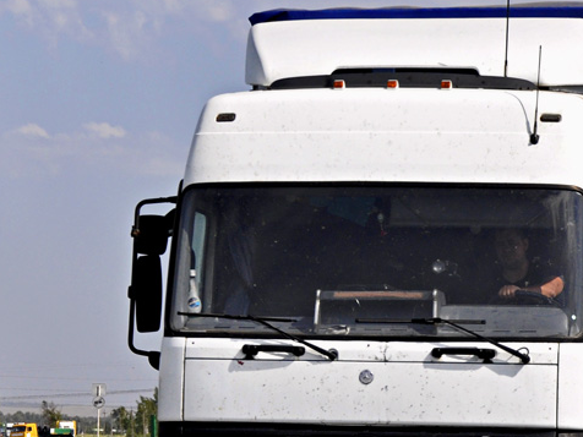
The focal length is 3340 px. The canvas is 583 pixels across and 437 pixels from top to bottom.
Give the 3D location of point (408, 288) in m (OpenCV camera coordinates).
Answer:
(0.62, 0.37, 17.83)

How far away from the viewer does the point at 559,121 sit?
733 inches

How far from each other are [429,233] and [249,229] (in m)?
1.00

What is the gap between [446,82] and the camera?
66.1ft

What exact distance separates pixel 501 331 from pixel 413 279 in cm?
62

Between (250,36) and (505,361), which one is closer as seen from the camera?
(505,361)

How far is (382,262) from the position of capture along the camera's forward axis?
18.0 m

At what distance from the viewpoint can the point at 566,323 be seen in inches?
693

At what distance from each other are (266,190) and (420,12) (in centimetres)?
380

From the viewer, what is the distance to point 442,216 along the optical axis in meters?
18.3

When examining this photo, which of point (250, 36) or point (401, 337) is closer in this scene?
point (401, 337)

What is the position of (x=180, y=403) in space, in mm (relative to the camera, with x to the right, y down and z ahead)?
(-590, 985, 17783)

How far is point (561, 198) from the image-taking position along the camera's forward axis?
59.7 feet

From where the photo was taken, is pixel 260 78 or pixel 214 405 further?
pixel 260 78

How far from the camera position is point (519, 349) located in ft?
57.1

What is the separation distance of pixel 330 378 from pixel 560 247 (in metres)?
1.49

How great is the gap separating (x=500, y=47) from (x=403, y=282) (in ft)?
12.7

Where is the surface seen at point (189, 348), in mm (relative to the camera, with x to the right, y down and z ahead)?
(-547, 694, 17864)

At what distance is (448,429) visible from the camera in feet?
57.0

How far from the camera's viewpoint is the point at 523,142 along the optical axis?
18456 mm

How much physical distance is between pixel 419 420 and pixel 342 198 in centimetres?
164
